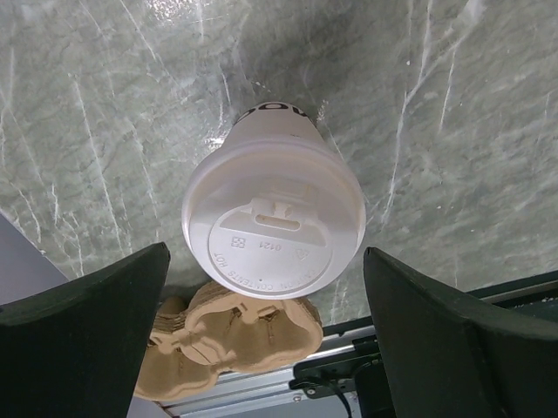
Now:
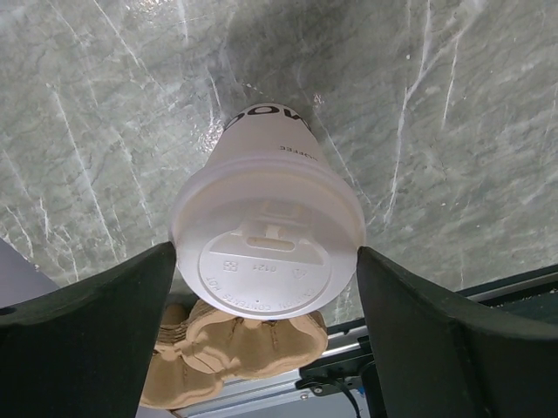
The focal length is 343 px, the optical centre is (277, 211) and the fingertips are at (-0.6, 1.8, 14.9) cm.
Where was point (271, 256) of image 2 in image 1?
[277, 235]
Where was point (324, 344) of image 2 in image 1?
[319, 340]
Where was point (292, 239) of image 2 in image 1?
[298, 218]
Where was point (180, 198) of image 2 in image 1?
[192, 179]
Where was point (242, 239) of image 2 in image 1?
[251, 217]
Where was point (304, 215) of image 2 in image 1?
[310, 194]
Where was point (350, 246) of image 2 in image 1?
[351, 226]
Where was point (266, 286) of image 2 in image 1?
[270, 264]
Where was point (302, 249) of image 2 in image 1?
[307, 229]
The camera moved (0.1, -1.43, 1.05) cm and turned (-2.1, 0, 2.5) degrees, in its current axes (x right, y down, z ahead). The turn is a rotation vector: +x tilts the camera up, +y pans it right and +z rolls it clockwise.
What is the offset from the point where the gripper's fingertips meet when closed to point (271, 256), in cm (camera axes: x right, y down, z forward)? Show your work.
In image 1: (277, 235)
Lens distortion: small
Without the rotation = (277, 235) rotated by (2.1, 0, -2.5) degrees = (278, 222)
Shift in y = 222 - 256 = -34 px
Pixels from centre = 222 - 211 = 11 px
Depth = (focal length * move down - pixels from centre * move ahead) / shift = (343 * (-1.43) - 11 * 1.05) / (-34) = (-490.49 - 11.55) / (-34) = -502.04 / (-34) = 14.8 cm
Right of the camera = (x - centre x) * depth / focal length = (271 - 277) * 14.8 / 343 = -0.3 cm
Down from the camera = (y - centre y) * depth / focal length = (256 - 211) * 14.8 / 343 = 1.9 cm
From the fingertips = (right, down, depth) - fingertips = (-0.3, 1.9, 14.8) - (-0.6, 1.8, 14.9) = (0.3, 0.1, -0.1) cm
Between the fingers? yes
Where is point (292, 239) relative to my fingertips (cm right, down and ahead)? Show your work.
In image 1: (298, 218)
Lens distortion: small
Without the rotation = (298, 218) rotated by (2.1, 0, -2.5) degrees = (298, 205)
Shift in y = 205 - 239 = -34 px
Pixels from centre = 205 - 211 = -6 px
Depth = (focal length * move down - pixels from centre * move ahead) / shift = (343 * (-1.43) - (-6) * 1.05) / (-34) = (-490.49 - (-6.3)) / (-34) = -484.19 / (-34) = 14.2 cm
Right of the camera = (x - centre x) * depth / focal length = (292 - 277) * 14.2 / 343 = 0.6 cm
Down from the camera = (y - centre y) * depth / focal length = (239 - 211) * 14.2 / 343 = 1.2 cm
From the fingertips = (right, down, depth) - fingertips = (0.6, 1.2, 14.2) - (-0.6, 1.8, 14.9) = (1.2, -0.6, -0.7) cm
Between the fingers? yes
